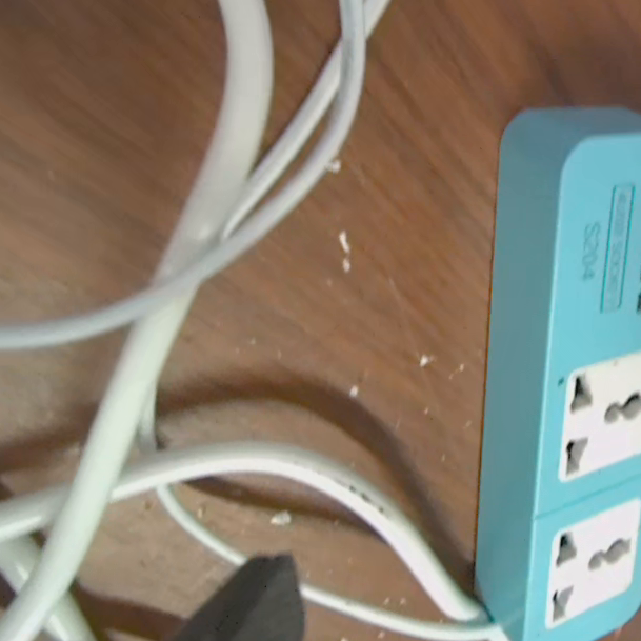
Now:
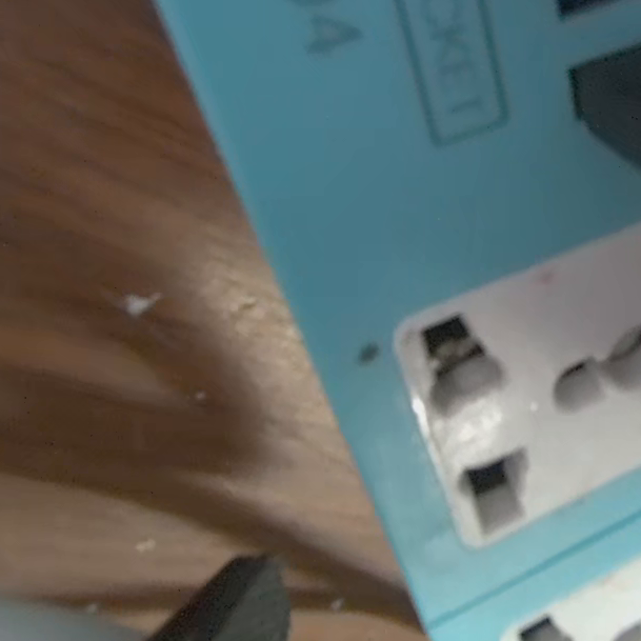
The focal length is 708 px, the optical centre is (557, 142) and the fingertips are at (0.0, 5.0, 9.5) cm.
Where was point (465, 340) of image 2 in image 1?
[583, 385]
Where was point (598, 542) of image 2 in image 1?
[599, 494]
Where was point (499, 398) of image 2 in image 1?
[587, 411]
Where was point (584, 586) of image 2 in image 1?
[589, 518]
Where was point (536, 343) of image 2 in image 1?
[604, 391]
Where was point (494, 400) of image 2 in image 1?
[586, 412]
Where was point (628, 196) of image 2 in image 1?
out of view
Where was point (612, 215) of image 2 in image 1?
[640, 344]
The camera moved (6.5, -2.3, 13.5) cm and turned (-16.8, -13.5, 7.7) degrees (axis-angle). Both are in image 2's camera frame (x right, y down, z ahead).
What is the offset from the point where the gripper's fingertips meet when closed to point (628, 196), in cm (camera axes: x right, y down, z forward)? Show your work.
Same point in image 1: out of view, so can't triangulate
Depth by eye ≈ 7.6 cm
Right of the camera = (x - centre x) × depth / focal length = (628 - 557) × 7.6 / 708 = 0.8 cm
Down from the camera = (y - centre y) × depth / focal length = (196 - 142) × 7.6 / 708 = 0.6 cm
From the fingertips = (right, down, depth) - fingertips = (0.8, 0.6, 7.6) - (0.0, 5.0, 9.5) = (0.8, -4.4, -1.9) cm
Between the fingers? no
